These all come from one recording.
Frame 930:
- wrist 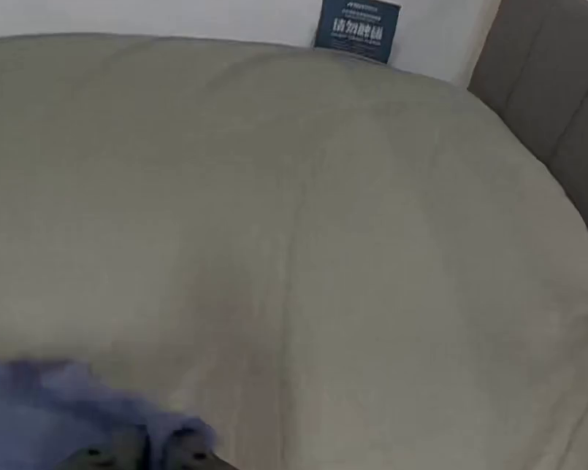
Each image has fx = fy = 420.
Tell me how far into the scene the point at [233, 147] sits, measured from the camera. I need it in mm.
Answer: 491
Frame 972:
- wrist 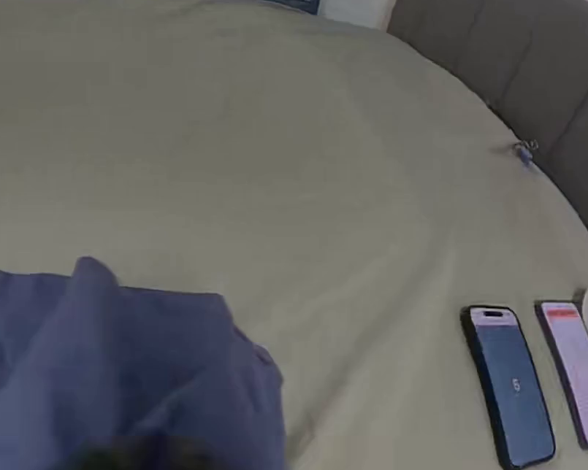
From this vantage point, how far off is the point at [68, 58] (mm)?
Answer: 470
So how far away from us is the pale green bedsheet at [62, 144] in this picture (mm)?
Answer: 342
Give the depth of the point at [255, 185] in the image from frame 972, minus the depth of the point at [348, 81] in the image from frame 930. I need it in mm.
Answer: -326
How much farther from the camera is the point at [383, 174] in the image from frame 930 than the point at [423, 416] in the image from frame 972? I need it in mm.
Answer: 239
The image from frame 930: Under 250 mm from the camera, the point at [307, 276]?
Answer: no
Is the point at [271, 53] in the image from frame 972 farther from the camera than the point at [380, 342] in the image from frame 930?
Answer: yes
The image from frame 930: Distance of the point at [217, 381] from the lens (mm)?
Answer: 292
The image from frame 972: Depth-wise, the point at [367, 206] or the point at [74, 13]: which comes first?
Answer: point at [367, 206]
